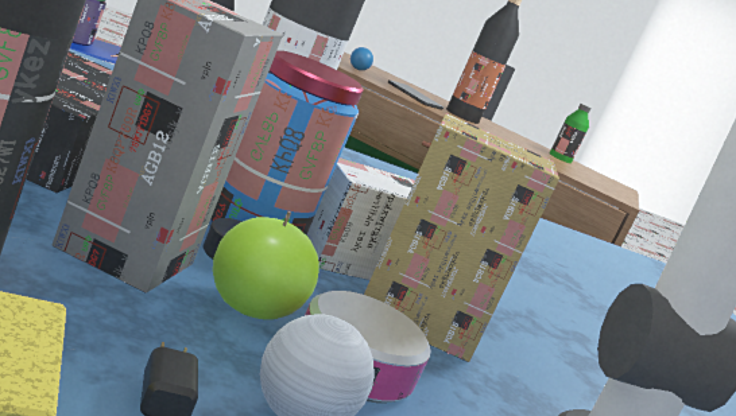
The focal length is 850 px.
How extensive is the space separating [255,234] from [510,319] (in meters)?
0.310

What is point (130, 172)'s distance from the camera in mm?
531

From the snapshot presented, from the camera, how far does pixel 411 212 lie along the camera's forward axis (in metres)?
0.623

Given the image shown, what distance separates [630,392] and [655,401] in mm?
15

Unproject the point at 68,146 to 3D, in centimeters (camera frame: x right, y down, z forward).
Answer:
(-21.5, -4.5, 62.0)

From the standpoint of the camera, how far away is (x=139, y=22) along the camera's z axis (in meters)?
0.510

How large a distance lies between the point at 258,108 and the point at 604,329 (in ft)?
1.006

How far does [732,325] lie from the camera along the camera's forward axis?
500 millimetres

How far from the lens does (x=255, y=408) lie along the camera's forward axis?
47.5 centimetres

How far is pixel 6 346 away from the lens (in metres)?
0.378

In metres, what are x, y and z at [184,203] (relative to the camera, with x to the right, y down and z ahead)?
(-0.114, -0.003, 0.533)

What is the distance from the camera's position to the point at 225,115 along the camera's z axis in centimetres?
52.9

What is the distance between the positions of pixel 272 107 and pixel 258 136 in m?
0.026

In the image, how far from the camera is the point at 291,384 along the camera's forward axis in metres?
0.445

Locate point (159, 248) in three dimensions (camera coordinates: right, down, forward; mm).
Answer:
(-129, 25, 537)

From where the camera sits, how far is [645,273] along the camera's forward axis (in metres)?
1.149
